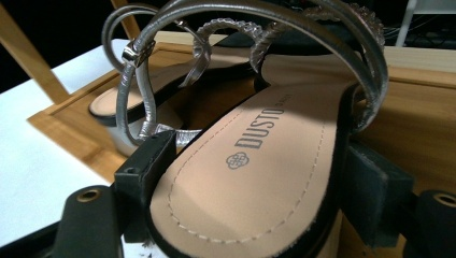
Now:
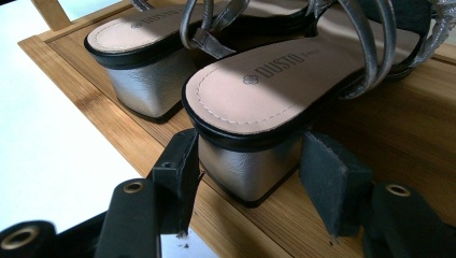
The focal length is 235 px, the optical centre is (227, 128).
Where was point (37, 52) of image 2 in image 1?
[44, 124]
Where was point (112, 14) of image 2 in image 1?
[103, 83]
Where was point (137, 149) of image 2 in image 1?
hidden
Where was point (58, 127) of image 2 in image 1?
[68, 182]
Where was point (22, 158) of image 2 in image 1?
[40, 213]
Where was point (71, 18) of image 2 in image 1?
[70, 92]
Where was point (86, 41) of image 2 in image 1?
[87, 109]
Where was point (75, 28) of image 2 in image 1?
[74, 99]
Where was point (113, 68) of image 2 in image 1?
[110, 125]
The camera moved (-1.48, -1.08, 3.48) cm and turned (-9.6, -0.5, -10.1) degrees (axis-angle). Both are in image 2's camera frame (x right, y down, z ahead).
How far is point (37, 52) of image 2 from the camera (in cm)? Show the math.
Same point in image 1: (44, 124)
Lens distortion: small
Corrected for the turn = (44, 124) rotated by (9.6, 0.5, 10.1) degrees = (49, 52)
Disparity in x = 49 − 37 = 12 px
Pixels from centre = 49 − 227 = -178 px
Depth = (focal length × move right − pixels from centre × move ahead) ÷ disparity = (235 × (-1.48) − (-178) × 3.48) ÷ 12 = (-347.8 − (-619.44)) ÷ 12 = 271.64 ÷ 12 = 22.6 cm
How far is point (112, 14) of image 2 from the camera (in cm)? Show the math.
Same point in image 1: (103, 83)
Lens distortion: small
Corrected for the turn = (103, 83) rotated by (9.6, 0.5, 10.1) degrees = (113, 18)
Disparity in y = 18 − 14 = 4 px, too small to triangulate
Depth ≈ 26.9 cm
